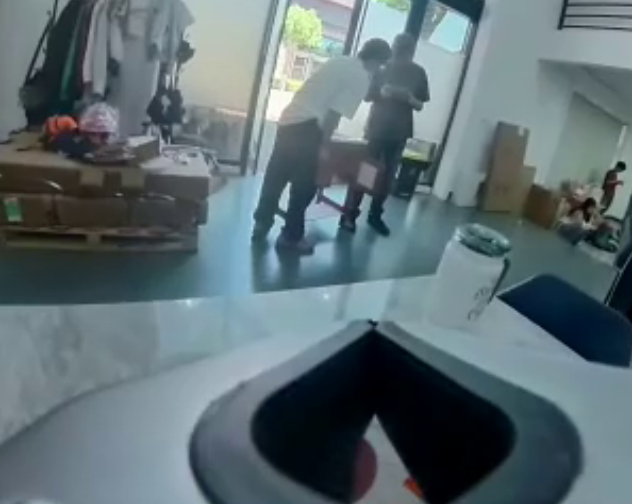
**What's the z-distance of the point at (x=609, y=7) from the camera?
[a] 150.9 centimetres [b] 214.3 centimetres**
b

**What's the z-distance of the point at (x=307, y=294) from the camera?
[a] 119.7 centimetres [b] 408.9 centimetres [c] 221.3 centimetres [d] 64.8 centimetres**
d

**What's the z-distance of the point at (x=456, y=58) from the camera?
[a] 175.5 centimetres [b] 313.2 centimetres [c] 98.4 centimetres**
b

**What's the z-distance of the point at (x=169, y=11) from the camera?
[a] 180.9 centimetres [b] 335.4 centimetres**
a

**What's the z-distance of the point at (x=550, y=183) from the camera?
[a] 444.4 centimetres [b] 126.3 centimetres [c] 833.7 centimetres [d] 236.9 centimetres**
a

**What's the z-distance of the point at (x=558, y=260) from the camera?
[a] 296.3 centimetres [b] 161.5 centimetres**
a

